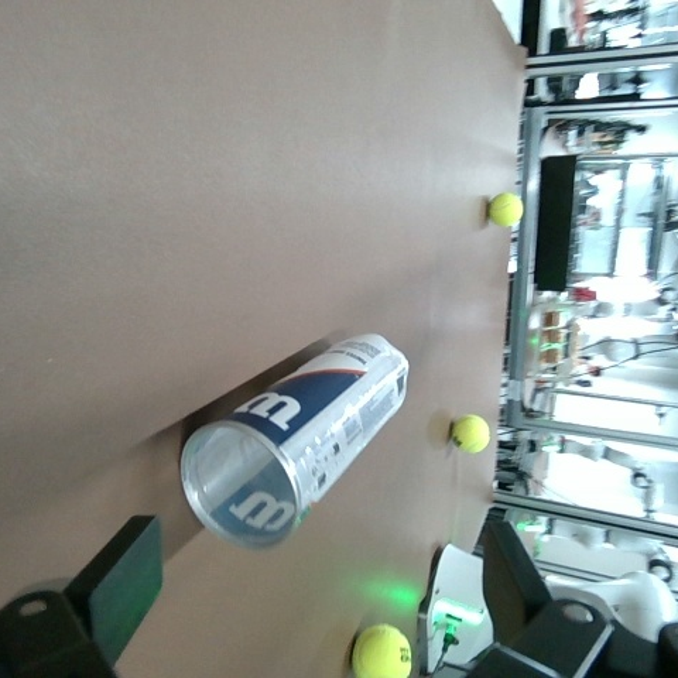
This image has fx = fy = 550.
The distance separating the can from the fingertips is 13.9 cm.
